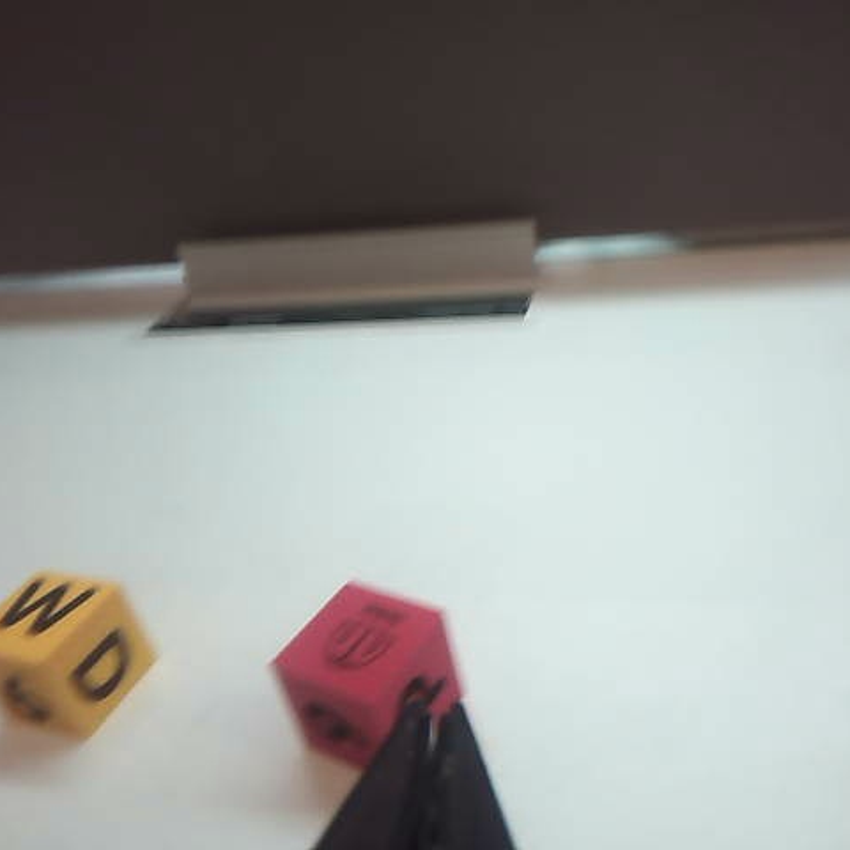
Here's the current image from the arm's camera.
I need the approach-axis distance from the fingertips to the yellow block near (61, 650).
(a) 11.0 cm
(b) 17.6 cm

(b)

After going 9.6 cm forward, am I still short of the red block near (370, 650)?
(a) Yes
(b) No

(a)

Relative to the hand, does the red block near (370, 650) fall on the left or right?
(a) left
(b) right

(a)

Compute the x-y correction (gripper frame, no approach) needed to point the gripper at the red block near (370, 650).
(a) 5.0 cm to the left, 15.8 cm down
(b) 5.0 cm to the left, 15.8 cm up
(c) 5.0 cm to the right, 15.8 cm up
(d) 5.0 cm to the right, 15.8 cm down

(a)

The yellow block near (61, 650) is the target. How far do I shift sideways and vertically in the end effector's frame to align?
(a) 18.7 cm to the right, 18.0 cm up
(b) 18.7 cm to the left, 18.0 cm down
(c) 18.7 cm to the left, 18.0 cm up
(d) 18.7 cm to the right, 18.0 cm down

(b)

